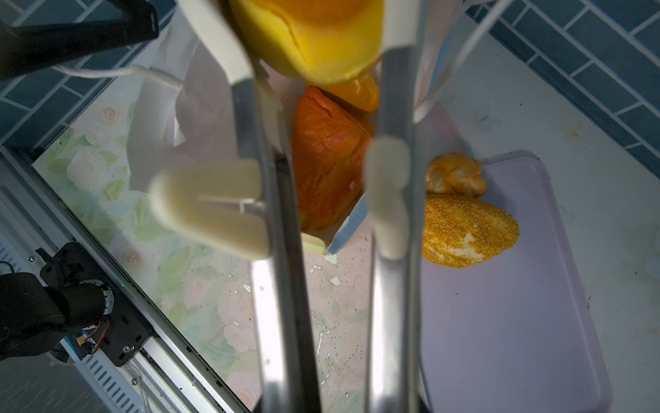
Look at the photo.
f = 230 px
Prompt: Were the lavender tray at (518, 321) exchanged with an item placed at the very middle of the picture, in which direction, right or left, would the lavender tray at (518, 321) be carried?
Response: Left

Prompt: Ignoring the half of the frame that the part of the lavender tray at (518, 321) is missing from, which half remains to look at, right or left?
Response: Right

Prompt: To move the seeded loaf at (467, 232) away from the middle of the image, do I slide it left or right?
Response: Right

